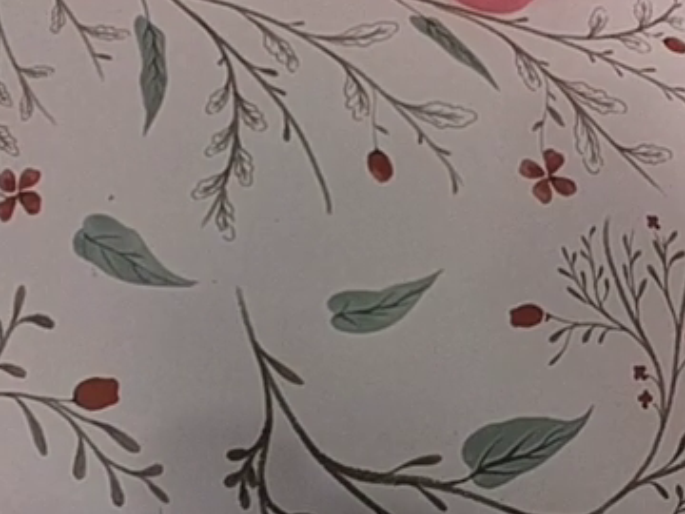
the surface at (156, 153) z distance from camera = 153 millimetres
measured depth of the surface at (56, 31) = 161 millimetres
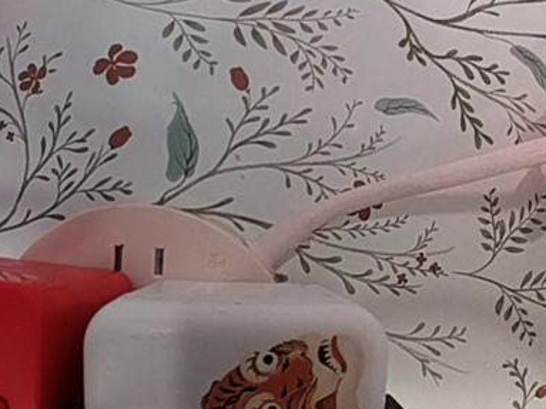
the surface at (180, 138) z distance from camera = 172 millimetres
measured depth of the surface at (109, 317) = 82 millimetres
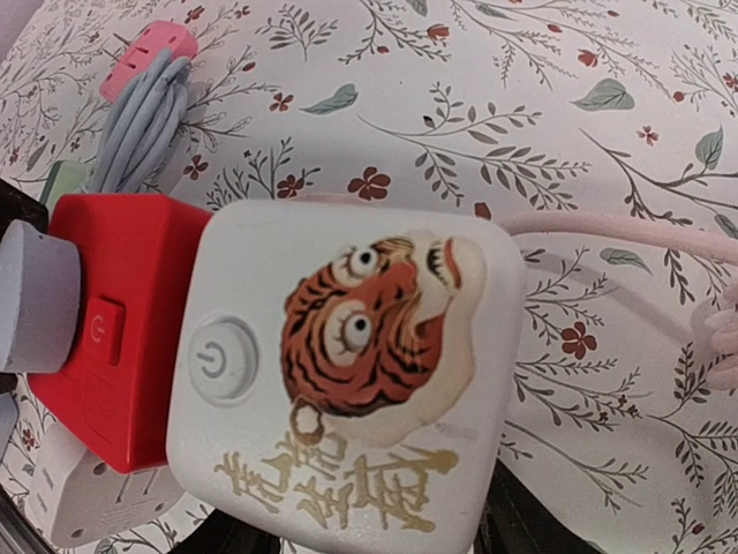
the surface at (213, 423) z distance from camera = 57 millimetres
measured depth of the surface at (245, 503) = 54 millimetres
